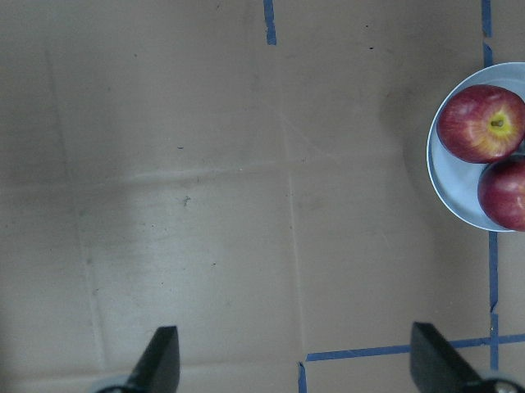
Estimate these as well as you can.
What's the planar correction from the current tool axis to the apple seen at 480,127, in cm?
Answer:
19.0 right and 10.3 up
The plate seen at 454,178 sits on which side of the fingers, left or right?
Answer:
right
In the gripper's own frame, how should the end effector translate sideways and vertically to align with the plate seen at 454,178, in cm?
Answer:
20.1 right and 5.2 up
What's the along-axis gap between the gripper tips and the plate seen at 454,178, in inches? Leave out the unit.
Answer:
11.0
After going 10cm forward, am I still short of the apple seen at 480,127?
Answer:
Yes.
